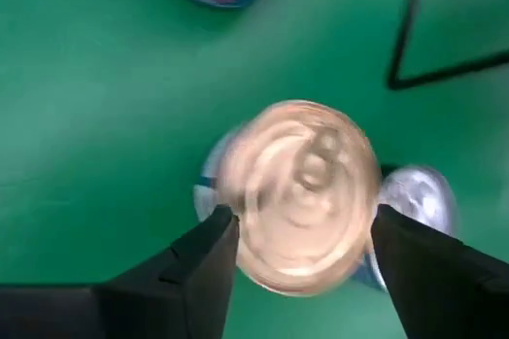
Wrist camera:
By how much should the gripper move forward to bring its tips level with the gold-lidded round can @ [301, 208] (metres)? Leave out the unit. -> 0.024
